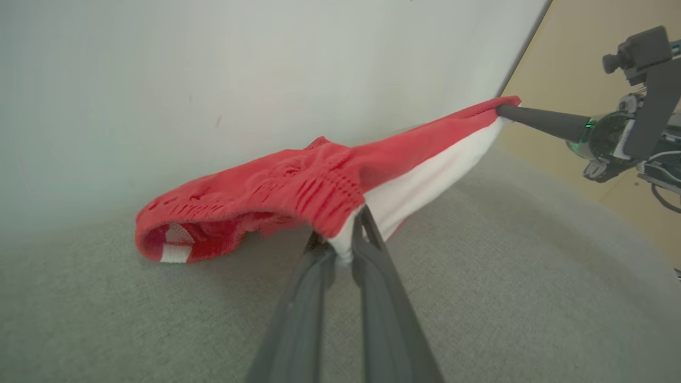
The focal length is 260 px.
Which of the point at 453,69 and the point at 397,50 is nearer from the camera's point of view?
the point at 397,50

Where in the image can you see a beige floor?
[574,68]

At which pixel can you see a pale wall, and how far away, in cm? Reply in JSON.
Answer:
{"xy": [213, 80], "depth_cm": 32.7}

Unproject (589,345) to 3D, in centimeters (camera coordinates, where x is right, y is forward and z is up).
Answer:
(23.5, 22.8, -13.4)

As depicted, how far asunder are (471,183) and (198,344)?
1.477 feet

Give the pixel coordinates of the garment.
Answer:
(298, 186)

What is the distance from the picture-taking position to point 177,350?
0.150 meters

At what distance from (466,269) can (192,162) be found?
377mm

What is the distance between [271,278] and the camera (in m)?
0.205

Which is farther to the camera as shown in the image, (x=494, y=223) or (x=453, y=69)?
(x=453, y=69)

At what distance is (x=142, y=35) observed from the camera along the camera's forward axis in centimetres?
25.6

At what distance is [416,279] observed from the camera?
23.7 centimetres

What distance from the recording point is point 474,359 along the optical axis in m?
0.189

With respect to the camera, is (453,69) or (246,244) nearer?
(246,244)

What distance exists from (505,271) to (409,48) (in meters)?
0.498

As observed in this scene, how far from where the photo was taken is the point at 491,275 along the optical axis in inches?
10.47

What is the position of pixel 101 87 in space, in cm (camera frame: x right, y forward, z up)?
(-24.6, 25.5, 12.0)

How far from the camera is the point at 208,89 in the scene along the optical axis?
0.330 metres

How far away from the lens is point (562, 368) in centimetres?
20.2

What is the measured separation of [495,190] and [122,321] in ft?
1.666
